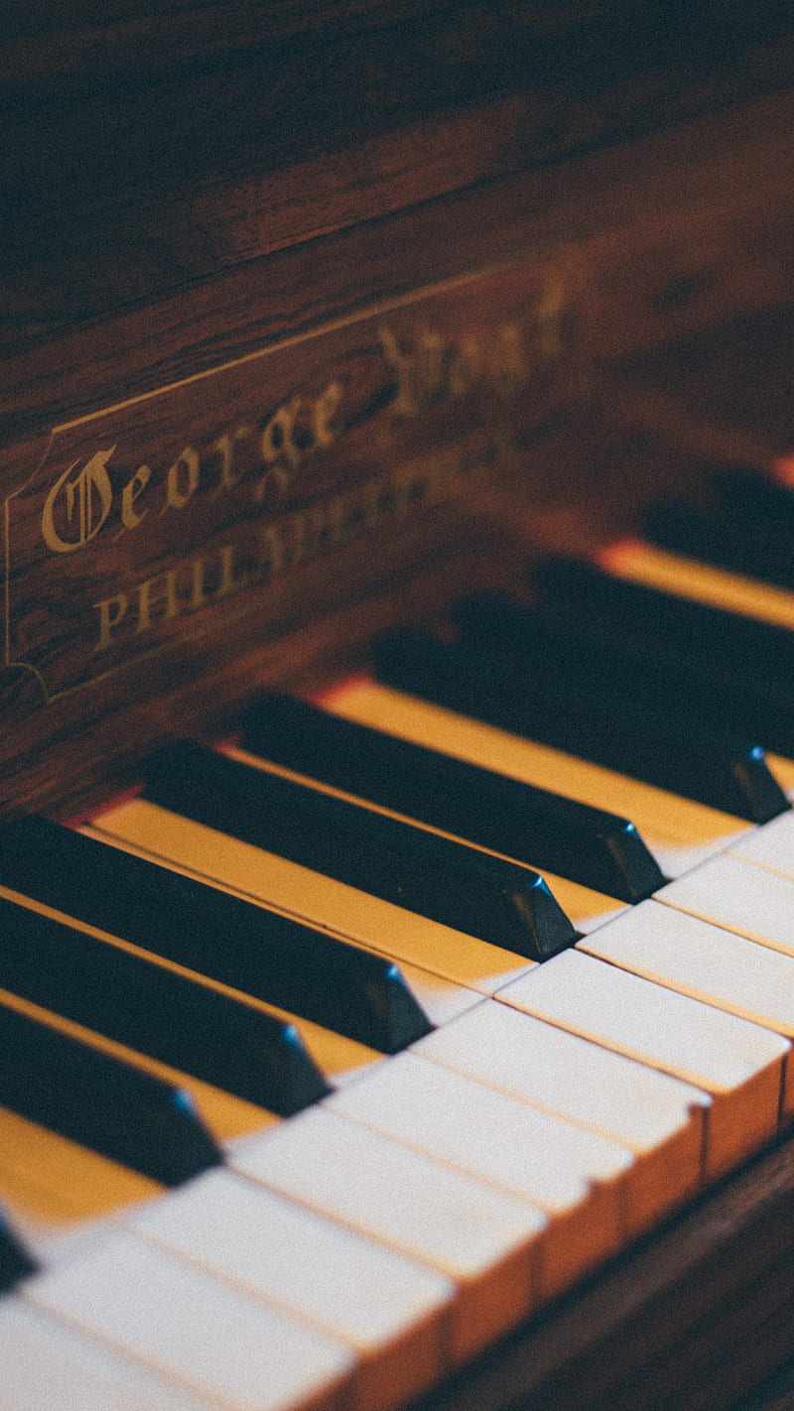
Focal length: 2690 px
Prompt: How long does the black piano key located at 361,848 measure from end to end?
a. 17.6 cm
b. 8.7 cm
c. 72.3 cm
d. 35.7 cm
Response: b. 8.7 cm

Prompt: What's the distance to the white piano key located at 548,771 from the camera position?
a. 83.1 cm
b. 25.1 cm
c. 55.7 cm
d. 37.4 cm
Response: c. 55.7 cm

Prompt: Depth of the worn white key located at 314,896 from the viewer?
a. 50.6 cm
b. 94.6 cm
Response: a. 50.6 cm

